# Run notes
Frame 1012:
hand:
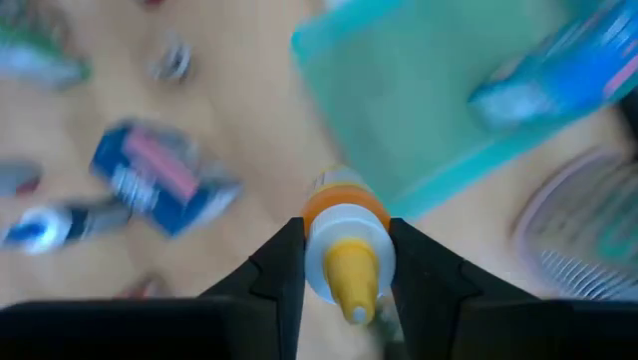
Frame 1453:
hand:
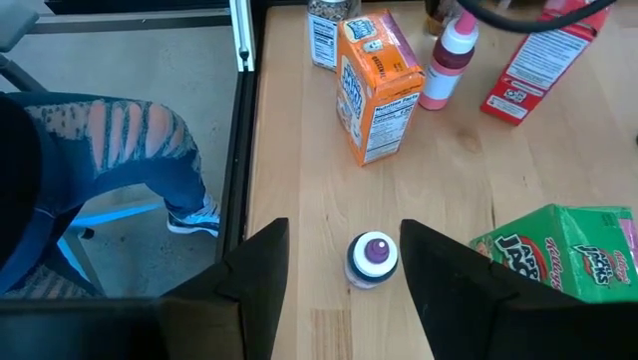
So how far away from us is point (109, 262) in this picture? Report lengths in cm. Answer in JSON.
{"estimate_cm": 109.7}

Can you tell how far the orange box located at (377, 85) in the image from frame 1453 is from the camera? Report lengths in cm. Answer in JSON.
{"estimate_cm": 21.9}

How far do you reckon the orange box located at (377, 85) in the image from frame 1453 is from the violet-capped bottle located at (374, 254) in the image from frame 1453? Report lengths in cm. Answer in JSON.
{"estimate_cm": 11.1}

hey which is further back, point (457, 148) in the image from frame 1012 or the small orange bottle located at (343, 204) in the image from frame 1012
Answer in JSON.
{"estimate": "point (457, 148) in the image from frame 1012"}

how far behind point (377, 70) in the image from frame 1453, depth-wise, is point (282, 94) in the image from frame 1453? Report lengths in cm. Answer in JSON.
{"estimate_cm": 15.0}

